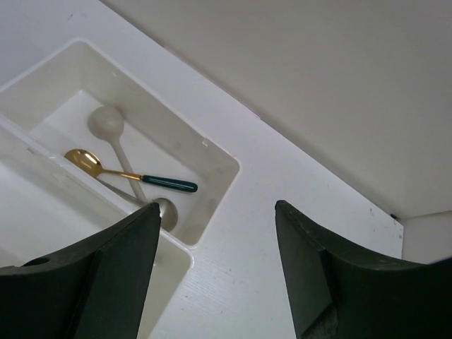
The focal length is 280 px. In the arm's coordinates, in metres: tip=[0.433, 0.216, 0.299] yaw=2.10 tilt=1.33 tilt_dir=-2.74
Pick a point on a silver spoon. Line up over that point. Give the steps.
Silver spoon: at (167, 212)
Where the gripper would land: (132, 262)
Error right in the image ~ 0.038 m
Error up in the image ~ 0.068 m
Image right, in the arm's axes = (cos(yaw), sin(yaw)) = (cos(2.10), sin(2.10)) = (-0.505, 0.863)
Image up, in the arm's axes = (-sin(yaw), cos(yaw)) = (-0.863, -0.505)
Move = error right * image right + error up * image up = 0.038 * (-0.505, 0.863) + 0.068 * (-0.863, -0.505) = (-0.078, -0.002) m
New position = tip + move = (0.433, 0.216) + (-0.078, -0.002) = (0.355, 0.214) m
Distance to move = sqrt((-0.078)**2 + (-0.002)**2) = 0.078 m
Lined up before moving (within 0.02 m)? 0.078 >= 0.02, so no
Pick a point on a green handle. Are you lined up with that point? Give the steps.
Green handle: at (168, 185)
Where the gripper would land: (132, 262)
Error right in the image ~ 0.034 m
Error up in the image ~ 0.108 m
Image right, in the arm's axes = (cos(yaw), sin(yaw)) = (cos(2.10), sin(2.10)) = (-0.505, 0.863)
Image up, in the arm's axes = (-sin(yaw), cos(yaw)) = (-0.863, -0.505)
Move = error right * image right + error up * image up = 0.034 * (-0.505, 0.863) + 0.108 * (-0.863, -0.505) = (-0.110, -0.025) m
New position = tip + move = (0.433, 0.216) + (-0.110, -0.025) = (0.323, 0.191) m
Distance to move = sqrt((-0.110)**2 + (-0.025)**2) = 0.113 m
Lined up (within 0.02 m)? 0.113 >= 0.02, so no
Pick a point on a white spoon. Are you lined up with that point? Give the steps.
White spoon: at (106, 123)
Where the gripper would land: (132, 262)
Error right in the image ~ -0.064 m
Error up in the image ~ 0.176 m
Image right, in the arm's axes = (cos(yaw), sin(yaw)) = (cos(2.10), sin(2.10)) = (-0.505, 0.863)
Image up, in the arm's axes = (-sin(yaw), cos(yaw)) = (-0.863, -0.505)
Move = error right * image right + error up * image up = -0.064 * (-0.505, 0.863) + 0.176 * (-0.863, -0.505) = (-0.120, -0.144) m
New position = tip + move = (0.433, 0.216) + (-0.120, -0.144) = (0.313, 0.072) m
Distance to move = sqrt((-0.120)**2 + (-0.144)**2) = 0.187 m
Lined up (within 0.02 m)? 0.187 >= 0.02, so no
